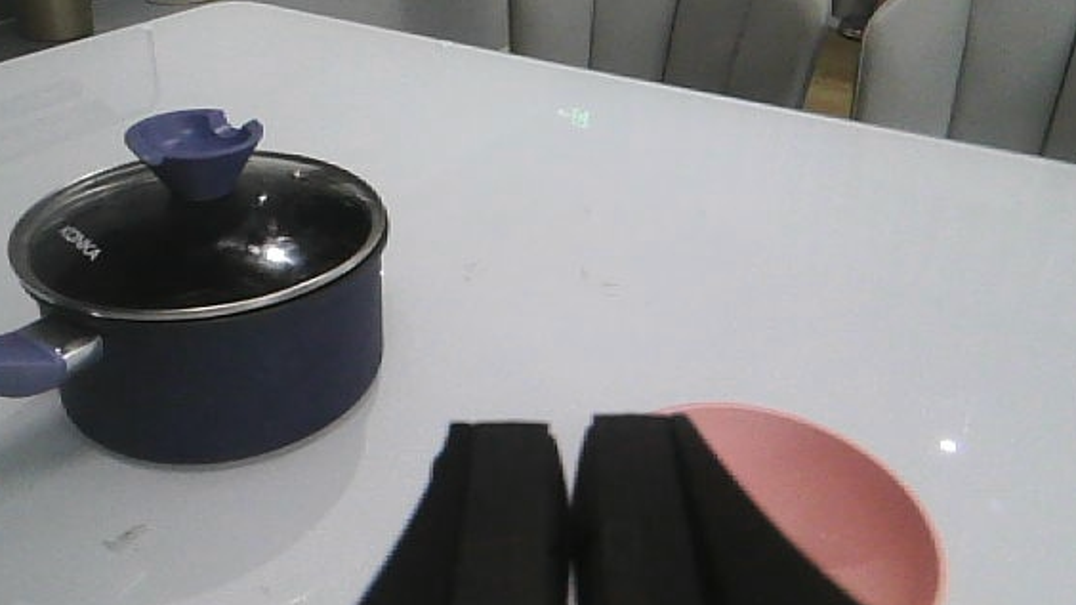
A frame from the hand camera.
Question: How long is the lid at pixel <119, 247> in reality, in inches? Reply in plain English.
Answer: Measured along its longest side, the lid at pixel <119, 247> is about 6.6 in.

